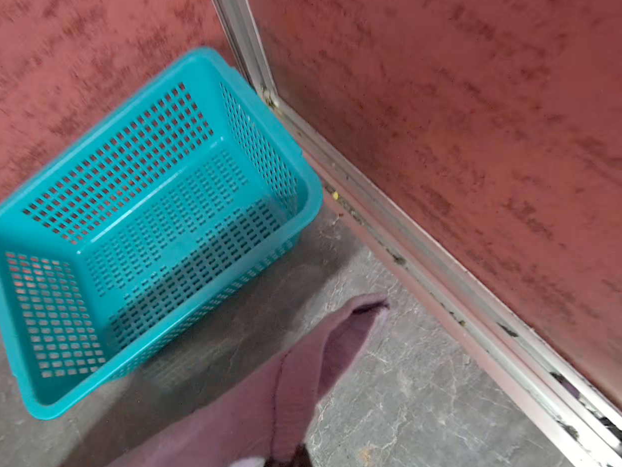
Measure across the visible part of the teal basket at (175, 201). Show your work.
True span ≈ 35.6 cm
Opposite edges: (3, 337), (277, 119)
Apparent span = sqrt((277 - 3)^2 + (337 - 119)^2) = 350 px
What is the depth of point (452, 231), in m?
0.380
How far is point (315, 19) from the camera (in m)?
0.328
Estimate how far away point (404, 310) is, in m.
0.367
